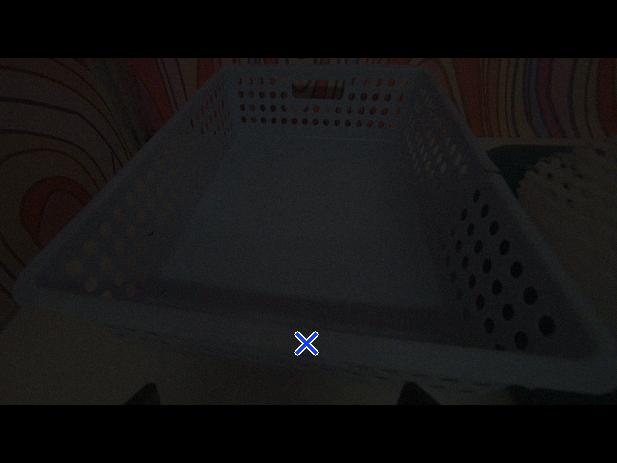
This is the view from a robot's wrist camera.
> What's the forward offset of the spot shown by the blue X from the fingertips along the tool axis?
0.4 inches
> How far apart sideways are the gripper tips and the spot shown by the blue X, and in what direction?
right 0.4 inches
